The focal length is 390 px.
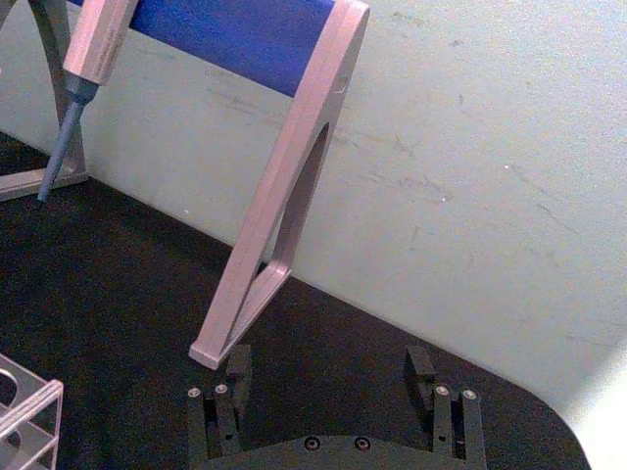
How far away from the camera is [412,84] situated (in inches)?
13.97

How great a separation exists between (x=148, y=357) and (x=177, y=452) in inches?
3.03

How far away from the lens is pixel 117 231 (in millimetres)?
407

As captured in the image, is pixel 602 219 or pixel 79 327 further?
pixel 602 219

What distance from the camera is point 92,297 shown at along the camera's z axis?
0.317 metres

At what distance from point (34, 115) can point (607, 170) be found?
0.644 meters

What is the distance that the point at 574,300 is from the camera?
38.0 centimetres

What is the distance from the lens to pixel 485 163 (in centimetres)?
36.1

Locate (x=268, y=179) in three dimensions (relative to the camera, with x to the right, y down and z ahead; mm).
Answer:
(-29, -39, 267)

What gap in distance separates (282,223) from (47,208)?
0.247 metres

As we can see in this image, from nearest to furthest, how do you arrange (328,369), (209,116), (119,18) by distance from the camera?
(119,18)
(328,369)
(209,116)

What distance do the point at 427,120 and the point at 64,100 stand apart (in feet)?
1.224

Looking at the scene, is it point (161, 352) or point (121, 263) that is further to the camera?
point (121, 263)

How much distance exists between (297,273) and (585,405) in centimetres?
34.3

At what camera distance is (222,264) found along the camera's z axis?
1.379ft

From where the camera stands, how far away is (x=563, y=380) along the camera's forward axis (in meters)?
0.409

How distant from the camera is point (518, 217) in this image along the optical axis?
36.9 centimetres

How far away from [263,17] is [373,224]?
0.740 ft

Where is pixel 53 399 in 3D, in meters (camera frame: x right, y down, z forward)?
(-0.108, 0.069, 0.161)

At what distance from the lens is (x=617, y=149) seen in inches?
12.99

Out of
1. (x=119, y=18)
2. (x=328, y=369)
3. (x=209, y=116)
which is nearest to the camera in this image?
(x=119, y=18)

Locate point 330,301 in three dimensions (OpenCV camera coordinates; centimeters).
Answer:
(2.2, 7.3, 43.1)
